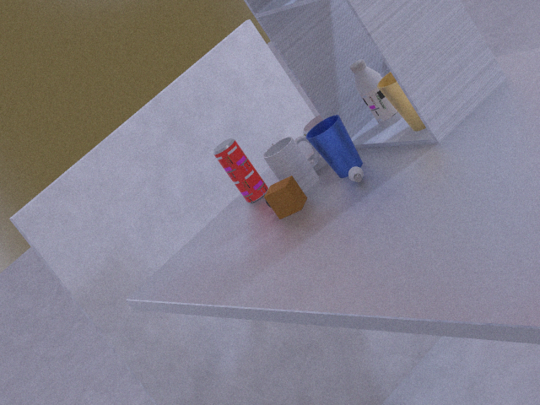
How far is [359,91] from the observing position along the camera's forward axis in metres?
2.343

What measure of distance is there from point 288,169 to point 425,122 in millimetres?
319

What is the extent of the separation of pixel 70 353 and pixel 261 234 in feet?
8.896

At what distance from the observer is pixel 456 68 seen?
216.3 centimetres

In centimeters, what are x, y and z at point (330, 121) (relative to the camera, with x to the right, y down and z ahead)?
(11.5, -15.4, 230.0)

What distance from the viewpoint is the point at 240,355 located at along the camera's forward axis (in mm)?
2857

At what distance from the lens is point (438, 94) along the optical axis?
214.5 cm

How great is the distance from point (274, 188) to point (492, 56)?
18.62 inches

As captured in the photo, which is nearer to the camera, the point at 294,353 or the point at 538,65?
the point at 538,65

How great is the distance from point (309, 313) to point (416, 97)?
48.2cm

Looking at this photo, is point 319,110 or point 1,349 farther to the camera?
point 1,349

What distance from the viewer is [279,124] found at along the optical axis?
115.77 inches

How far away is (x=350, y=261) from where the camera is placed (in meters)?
1.932

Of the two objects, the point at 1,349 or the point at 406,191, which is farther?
the point at 1,349

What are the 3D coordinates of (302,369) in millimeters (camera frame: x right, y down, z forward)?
(80, 408, 2946)

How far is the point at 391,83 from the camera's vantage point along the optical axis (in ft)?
7.404

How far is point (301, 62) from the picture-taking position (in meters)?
2.375
